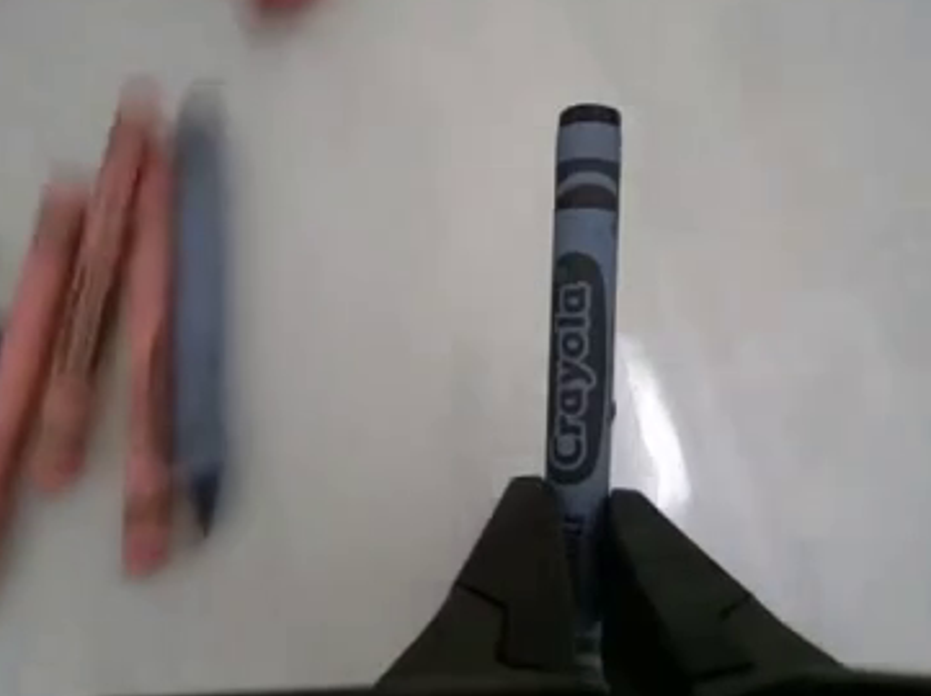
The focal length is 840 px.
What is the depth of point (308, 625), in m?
0.172
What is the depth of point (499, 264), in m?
0.196
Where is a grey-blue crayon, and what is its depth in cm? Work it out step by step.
Pixel: (586, 143)
Endpoints: (573, 583), (590, 106)
Apparent span = sqrt((590 - 573)^2 + (583 - 106)^2) = 477 px
Real span ≈ 5.7 cm
Depth = focal length * real span / apparent span = 840 * 5.7 / 477 = 10.0 cm
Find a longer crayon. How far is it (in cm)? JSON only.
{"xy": [47, 264], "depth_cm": 18.1}
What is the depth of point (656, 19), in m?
0.218
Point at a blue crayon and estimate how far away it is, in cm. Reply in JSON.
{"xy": [197, 143], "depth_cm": 20.0}
